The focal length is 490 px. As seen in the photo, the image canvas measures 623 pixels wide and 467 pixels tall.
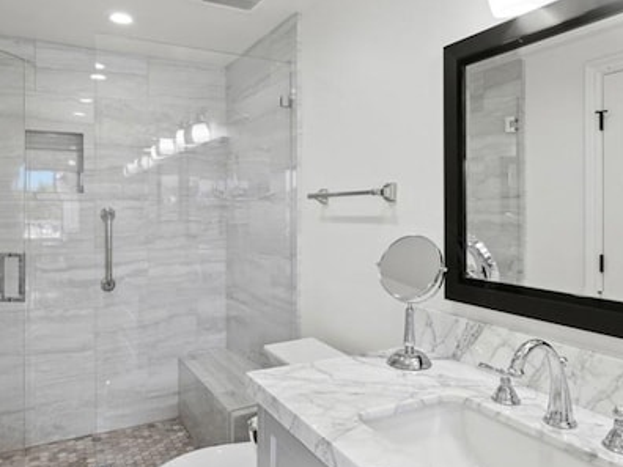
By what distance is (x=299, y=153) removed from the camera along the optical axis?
8.18 ft

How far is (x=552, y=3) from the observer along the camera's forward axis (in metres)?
1.18

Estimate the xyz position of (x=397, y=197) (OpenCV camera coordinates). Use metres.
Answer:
(0.31, -0.13, 1.76)

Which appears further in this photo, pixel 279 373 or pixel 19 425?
pixel 19 425

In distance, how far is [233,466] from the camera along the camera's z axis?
185 cm

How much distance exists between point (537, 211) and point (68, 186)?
2.42 meters

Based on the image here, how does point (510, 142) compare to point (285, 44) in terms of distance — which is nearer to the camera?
point (510, 142)

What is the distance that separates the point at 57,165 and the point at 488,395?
2.45m

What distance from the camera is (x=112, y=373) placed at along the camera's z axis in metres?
2.91

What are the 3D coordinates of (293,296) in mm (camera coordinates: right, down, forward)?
(-91, 317, 2484)

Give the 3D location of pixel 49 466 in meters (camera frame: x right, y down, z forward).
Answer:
(-1.34, 1.19, 2.55)

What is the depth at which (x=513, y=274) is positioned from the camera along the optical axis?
131 cm

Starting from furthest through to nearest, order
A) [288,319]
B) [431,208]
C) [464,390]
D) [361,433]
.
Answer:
1. [288,319]
2. [431,208]
3. [464,390]
4. [361,433]

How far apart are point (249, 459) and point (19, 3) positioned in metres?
2.30

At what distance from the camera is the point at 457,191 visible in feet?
4.85

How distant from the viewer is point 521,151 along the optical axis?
1.28m

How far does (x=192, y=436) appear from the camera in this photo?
274cm

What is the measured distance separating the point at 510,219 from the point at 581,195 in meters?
0.22

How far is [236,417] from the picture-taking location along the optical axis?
2201 mm

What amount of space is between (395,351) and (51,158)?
215 centimetres

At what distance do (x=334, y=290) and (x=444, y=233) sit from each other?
2.47 ft

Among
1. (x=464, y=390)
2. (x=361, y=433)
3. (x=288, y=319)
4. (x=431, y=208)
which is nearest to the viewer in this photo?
(x=361, y=433)

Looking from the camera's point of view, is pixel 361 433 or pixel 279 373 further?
pixel 279 373
